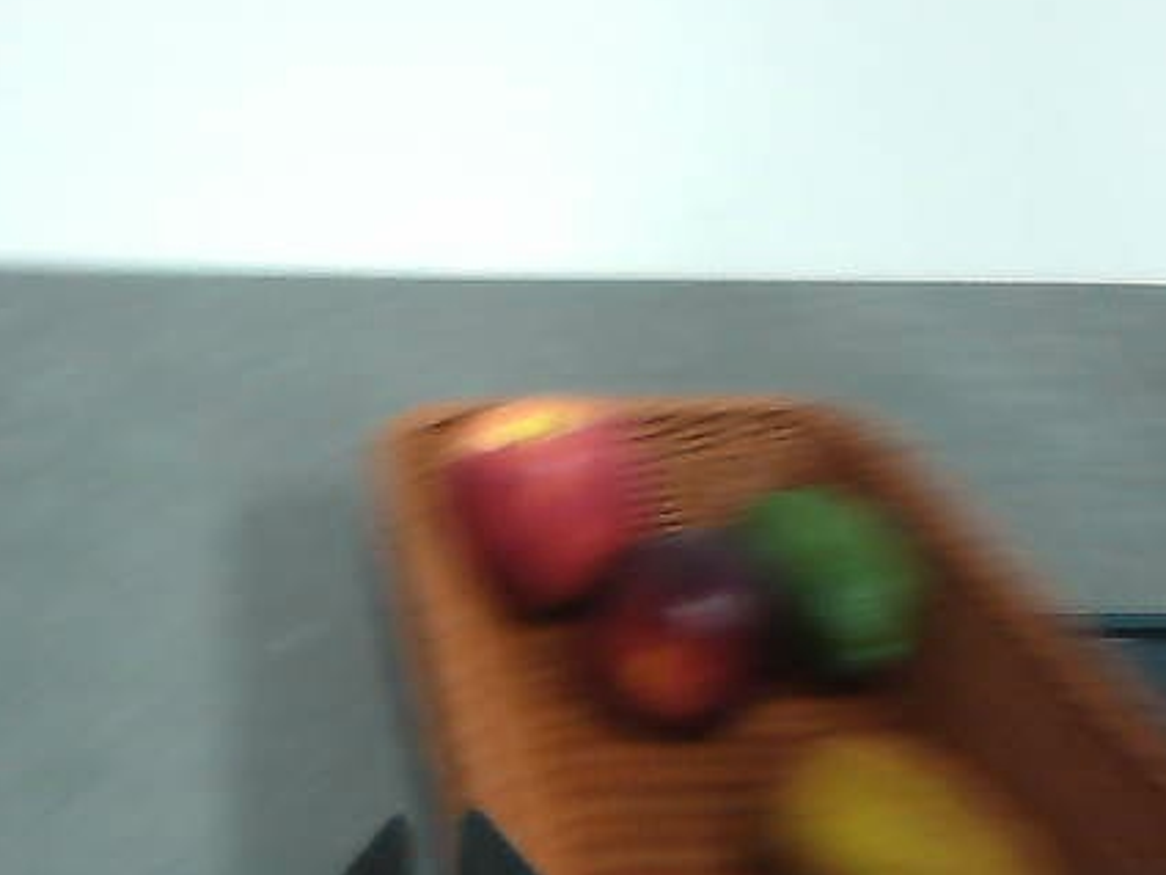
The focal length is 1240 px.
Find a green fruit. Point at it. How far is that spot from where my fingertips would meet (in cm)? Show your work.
Where the fingertips would meet: pixel (448, 851), depth ≈ 12.3 cm
Green fruit: pixel (842, 565), depth ≈ 39.6 cm
Ahead = object depth − fingertip depth = 39.6 − 12.3 = 27.3 cm
Right of the fingertips ≈ 12.7 cm
Down from the fingertips ≈ -2.5 cm
Straight-line distance = √(ahead² + right² + down²) = √(27.3² + 12.7² + (-2.5)²) = 30.2 cm
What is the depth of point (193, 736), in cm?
39.7
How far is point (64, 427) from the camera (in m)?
0.558
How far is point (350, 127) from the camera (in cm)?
69.0
